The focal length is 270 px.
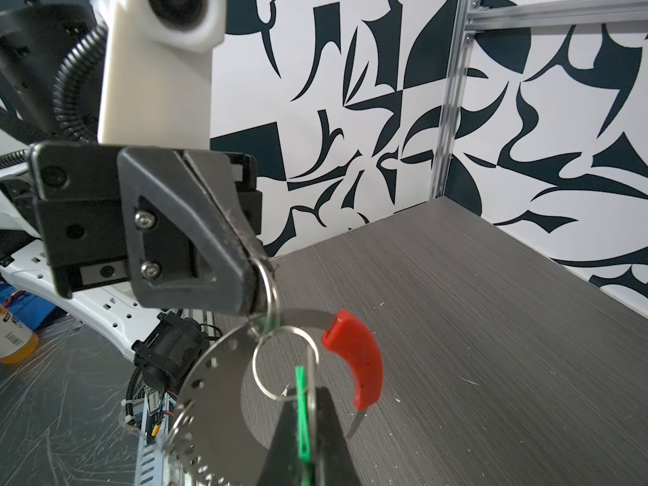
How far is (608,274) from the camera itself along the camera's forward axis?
1.844ft

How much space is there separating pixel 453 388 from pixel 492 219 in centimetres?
49.0

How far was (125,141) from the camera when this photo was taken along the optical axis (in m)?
0.113

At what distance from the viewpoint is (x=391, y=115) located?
0.716m

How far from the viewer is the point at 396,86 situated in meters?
0.681

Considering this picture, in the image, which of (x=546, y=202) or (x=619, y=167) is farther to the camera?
(x=546, y=202)

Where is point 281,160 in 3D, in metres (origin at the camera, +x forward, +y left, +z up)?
(0.656, 0.106, 0.186)

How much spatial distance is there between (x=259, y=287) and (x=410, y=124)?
0.777 meters

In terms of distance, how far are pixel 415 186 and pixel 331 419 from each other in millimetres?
871

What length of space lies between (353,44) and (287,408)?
0.681 m

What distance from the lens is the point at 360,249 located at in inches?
27.59

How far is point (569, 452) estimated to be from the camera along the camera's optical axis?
366mm

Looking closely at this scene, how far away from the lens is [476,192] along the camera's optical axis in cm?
78.2

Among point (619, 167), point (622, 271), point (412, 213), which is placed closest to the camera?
point (619, 167)

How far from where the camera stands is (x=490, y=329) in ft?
1.654

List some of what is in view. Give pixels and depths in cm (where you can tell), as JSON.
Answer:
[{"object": "red curved segment", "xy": [356, 362]}, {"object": "green key", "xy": [300, 412], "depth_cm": 7.5}, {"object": "silver split ring", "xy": [271, 290]}, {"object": "keyring", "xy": [316, 357]}]

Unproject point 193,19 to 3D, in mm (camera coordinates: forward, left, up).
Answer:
(106, 52, 83)

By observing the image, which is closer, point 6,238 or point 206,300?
point 206,300
